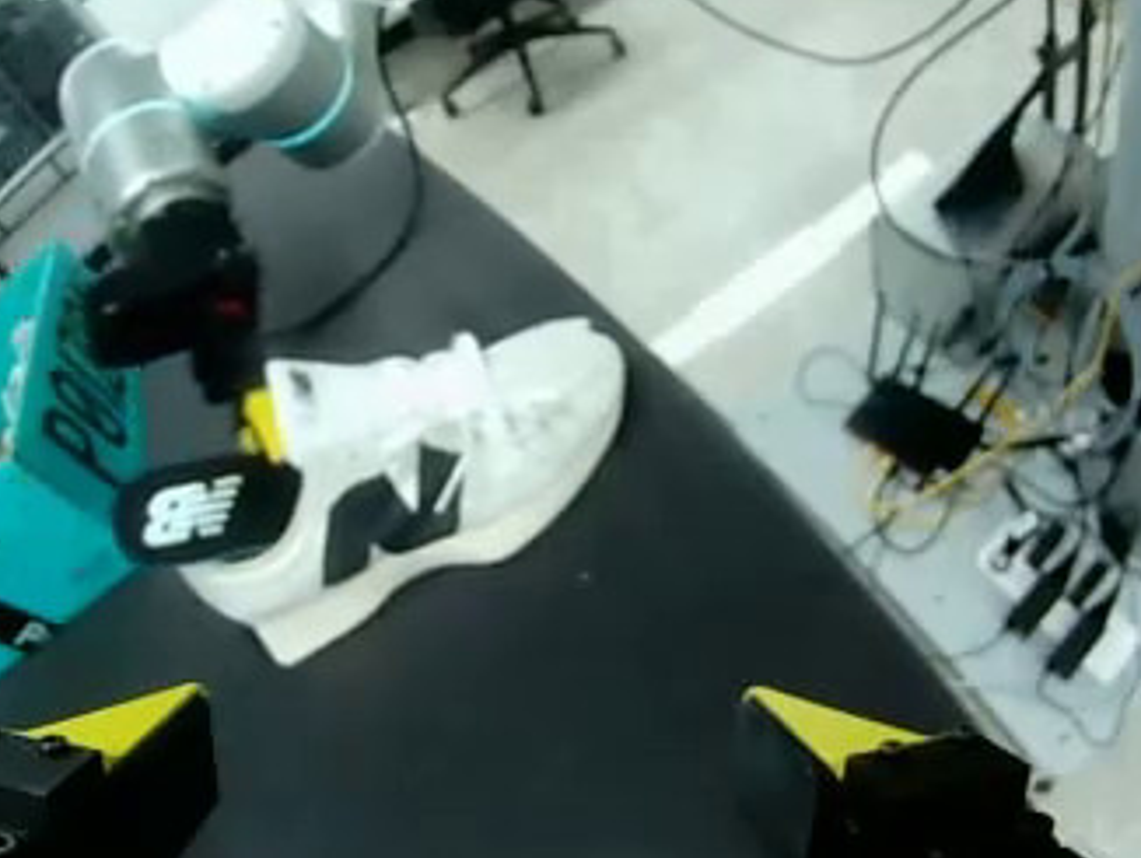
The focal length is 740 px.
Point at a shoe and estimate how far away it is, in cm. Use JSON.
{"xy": [442, 460], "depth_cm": 39.6}
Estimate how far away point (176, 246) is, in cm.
41.5
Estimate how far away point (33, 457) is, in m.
0.486
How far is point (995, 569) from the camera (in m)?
0.809
